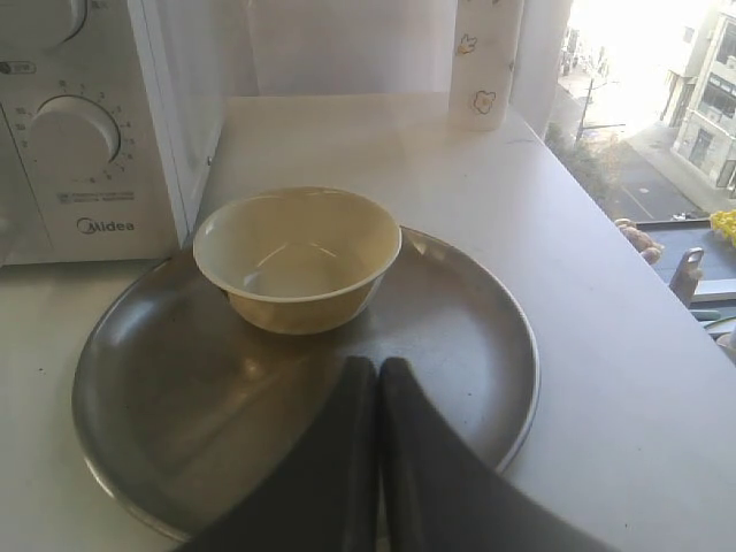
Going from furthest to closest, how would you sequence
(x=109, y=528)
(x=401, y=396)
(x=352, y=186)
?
(x=352, y=186)
(x=109, y=528)
(x=401, y=396)

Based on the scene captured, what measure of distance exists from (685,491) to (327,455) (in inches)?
11.15

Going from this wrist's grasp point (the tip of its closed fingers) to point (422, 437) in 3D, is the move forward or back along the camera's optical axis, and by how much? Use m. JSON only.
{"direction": "back", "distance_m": 0.035}

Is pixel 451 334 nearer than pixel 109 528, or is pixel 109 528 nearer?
pixel 109 528

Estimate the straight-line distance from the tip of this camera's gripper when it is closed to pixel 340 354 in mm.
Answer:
236

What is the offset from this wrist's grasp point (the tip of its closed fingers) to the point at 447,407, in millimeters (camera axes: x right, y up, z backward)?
(47, -55, -200)

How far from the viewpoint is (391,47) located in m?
0.806

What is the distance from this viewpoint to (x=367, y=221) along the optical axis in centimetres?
40.3

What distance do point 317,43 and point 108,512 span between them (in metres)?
0.684

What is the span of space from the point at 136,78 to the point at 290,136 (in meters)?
0.310

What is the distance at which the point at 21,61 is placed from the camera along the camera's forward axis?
12.47 inches

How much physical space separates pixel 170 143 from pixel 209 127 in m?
0.174

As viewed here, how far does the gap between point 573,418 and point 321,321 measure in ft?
0.511

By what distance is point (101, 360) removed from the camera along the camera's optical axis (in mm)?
335

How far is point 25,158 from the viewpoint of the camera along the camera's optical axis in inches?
13.86

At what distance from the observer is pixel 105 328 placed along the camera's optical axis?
13.91 inches

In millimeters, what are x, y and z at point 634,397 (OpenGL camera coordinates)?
(159, -86, -341)

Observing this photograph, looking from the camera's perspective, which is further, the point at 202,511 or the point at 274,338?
the point at 274,338

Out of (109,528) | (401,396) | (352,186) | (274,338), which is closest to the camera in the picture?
(401,396)

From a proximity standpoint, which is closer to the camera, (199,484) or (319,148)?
(199,484)

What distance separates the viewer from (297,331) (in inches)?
13.97

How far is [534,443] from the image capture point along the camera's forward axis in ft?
1.013

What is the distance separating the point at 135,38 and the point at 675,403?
376mm

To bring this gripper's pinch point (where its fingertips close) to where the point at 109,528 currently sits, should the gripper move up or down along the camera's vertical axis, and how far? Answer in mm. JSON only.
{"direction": "down", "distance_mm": 93}

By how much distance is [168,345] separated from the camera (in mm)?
352

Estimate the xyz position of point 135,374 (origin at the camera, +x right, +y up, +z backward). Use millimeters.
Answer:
(-134, -70, -331)

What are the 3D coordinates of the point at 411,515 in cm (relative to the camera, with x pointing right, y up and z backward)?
(0.5, -3.0, -6.6)
